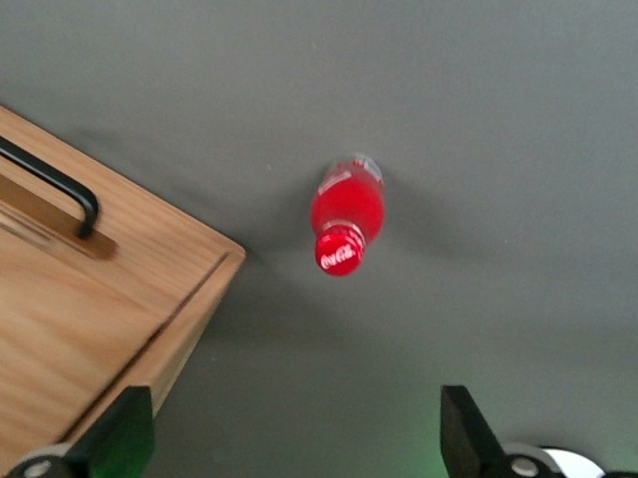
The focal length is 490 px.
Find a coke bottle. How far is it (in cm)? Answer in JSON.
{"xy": [347, 220], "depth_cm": 30.9}
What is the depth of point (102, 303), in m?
0.295
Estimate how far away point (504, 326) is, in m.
0.486
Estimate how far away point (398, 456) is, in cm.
54.5
